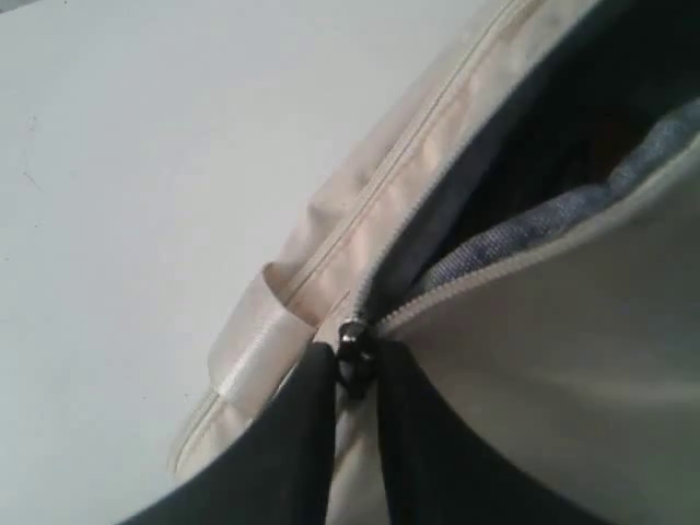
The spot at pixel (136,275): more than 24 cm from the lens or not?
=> yes
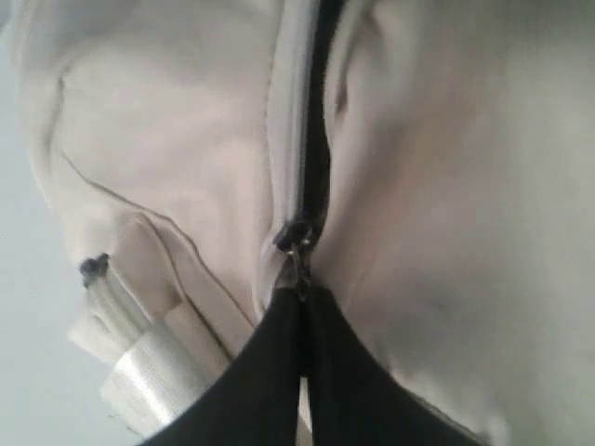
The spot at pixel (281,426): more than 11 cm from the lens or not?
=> no
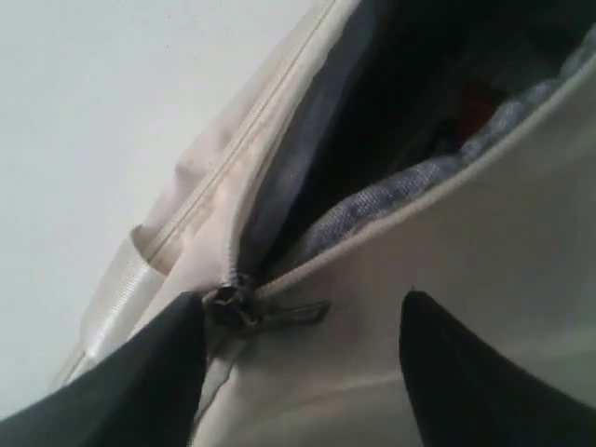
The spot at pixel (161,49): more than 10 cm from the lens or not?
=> yes
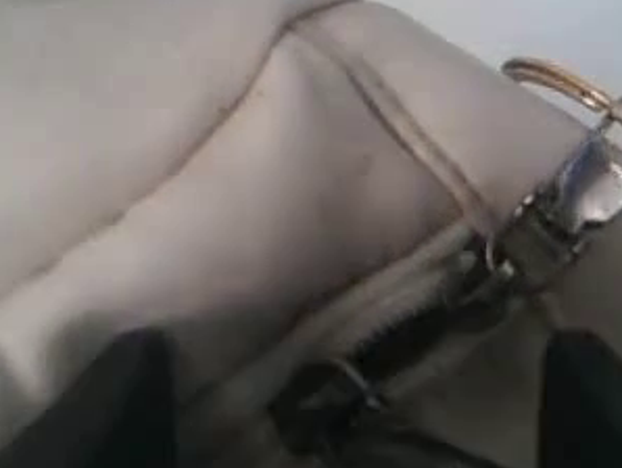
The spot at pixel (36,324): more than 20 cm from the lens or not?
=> no
